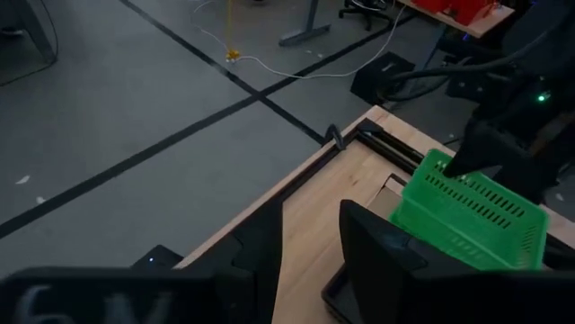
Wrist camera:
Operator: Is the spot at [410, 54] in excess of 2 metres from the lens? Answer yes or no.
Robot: yes
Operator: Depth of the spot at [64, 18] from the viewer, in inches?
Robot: 100.4 inches
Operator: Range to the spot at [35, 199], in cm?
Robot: 144.5 centimetres
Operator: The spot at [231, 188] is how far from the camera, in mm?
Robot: 1654 millimetres
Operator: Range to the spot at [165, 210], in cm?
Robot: 150.7 centimetres
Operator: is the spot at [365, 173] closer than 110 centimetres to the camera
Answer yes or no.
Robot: yes
